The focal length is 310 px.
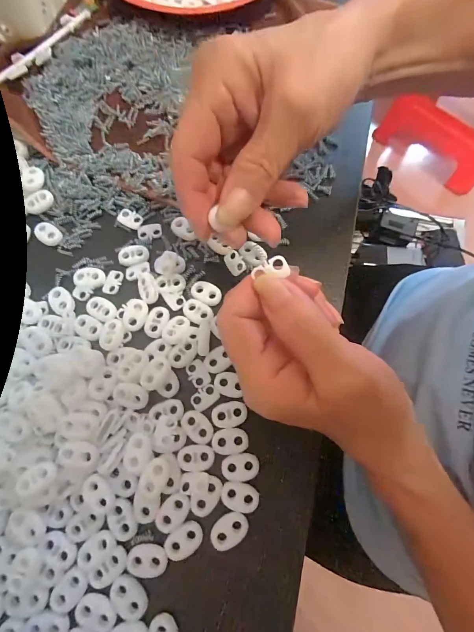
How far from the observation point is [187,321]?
218mm

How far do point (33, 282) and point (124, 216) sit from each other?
83 millimetres

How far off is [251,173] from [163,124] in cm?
16.0

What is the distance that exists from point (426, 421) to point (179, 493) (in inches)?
7.19

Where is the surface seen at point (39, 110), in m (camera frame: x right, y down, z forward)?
(-0.171, -0.178, 0.271)

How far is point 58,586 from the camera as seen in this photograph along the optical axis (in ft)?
0.566

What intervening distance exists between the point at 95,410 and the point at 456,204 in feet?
4.548

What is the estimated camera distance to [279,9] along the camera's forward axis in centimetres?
31.4

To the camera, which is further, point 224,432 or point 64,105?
point 64,105

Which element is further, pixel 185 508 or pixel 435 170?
pixel 435 170

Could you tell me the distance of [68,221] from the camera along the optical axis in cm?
24.9

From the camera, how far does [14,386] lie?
19.9 centimetres

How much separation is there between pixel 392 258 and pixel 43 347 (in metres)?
0.664

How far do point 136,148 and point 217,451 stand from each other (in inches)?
9.72

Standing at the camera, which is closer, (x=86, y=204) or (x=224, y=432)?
(x=224, y=432)

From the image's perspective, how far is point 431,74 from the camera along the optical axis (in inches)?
7.40

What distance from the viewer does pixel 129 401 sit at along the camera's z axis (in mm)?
197

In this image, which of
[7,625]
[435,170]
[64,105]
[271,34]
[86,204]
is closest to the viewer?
[271,34]

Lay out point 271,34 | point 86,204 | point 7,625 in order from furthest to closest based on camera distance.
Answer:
point 86,204, point 7,625, point 271,34

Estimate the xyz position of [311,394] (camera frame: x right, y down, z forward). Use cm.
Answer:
(3.3, 3.5, 13.9)

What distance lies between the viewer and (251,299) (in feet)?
0.503

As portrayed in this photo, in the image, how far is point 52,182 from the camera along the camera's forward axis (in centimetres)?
25.4

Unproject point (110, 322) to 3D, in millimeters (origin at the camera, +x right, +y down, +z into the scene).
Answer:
(-88, 4, 217)
